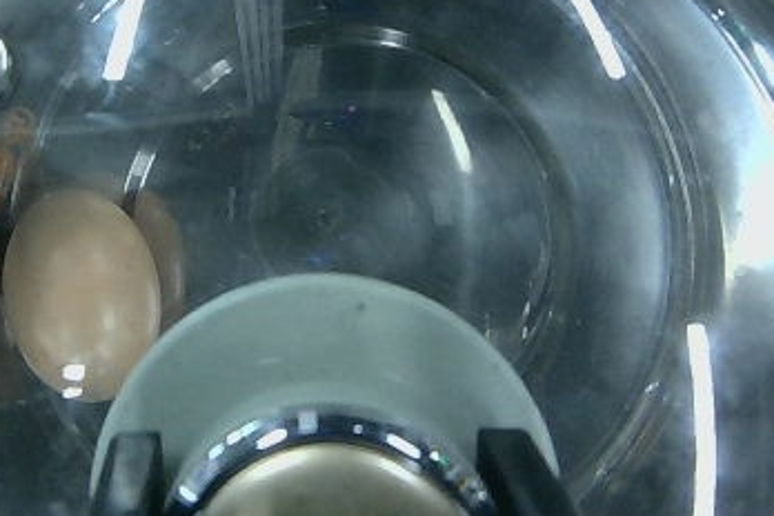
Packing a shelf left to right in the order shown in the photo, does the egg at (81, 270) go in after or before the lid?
before
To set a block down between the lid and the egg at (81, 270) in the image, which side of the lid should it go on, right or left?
left
